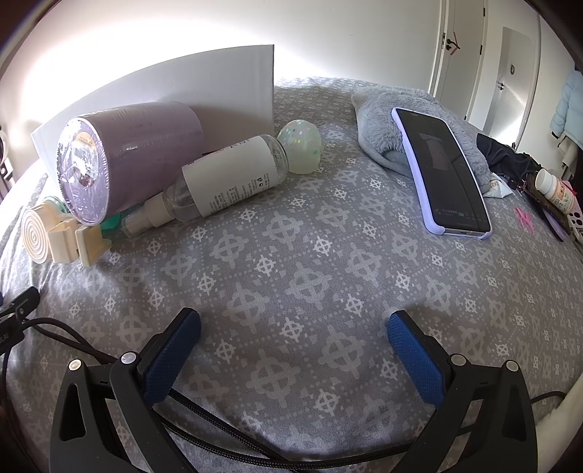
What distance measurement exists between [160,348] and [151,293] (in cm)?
6.3

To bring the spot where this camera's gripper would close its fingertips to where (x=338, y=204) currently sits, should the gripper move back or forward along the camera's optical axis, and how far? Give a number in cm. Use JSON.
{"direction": "forward", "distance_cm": 3.8}

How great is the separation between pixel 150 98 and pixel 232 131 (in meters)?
0.099

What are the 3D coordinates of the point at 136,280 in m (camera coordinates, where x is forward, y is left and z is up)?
(0.123, 0.105, -0.022)

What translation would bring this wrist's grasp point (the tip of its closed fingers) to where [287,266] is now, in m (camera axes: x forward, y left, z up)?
(0.005, 0.004, 0.025)

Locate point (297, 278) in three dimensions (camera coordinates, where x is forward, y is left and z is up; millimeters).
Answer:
(130, -3, -18)

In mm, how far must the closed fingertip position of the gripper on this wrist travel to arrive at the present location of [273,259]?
33

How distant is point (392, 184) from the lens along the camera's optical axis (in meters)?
0.185

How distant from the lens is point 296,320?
114 mm

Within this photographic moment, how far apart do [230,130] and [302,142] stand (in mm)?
92

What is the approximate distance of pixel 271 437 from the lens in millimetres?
74

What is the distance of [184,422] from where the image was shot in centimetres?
7.4

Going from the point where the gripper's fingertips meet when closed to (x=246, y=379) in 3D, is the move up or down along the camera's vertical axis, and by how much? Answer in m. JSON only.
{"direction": "down", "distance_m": 0.027}

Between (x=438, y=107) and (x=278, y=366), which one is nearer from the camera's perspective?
(x=278, y=366)

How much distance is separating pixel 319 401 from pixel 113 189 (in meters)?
0.155

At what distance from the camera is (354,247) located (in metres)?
0.144

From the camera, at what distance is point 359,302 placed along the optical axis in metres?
0.120

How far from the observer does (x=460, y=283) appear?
0.124m

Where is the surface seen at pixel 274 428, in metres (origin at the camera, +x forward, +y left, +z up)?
(0.077, 0.008, -0.082)

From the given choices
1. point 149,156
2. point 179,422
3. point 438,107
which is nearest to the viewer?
point 179,422

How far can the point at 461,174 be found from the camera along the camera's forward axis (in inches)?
6.87

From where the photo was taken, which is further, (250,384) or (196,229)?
(196,229)

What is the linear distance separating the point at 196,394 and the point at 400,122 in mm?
297

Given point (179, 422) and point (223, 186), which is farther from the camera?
point (223, 186)

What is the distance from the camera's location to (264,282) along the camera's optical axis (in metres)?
0.128

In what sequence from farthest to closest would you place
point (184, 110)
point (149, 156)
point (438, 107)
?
point (438, 107) > point (184, 110) > point (149, 156)
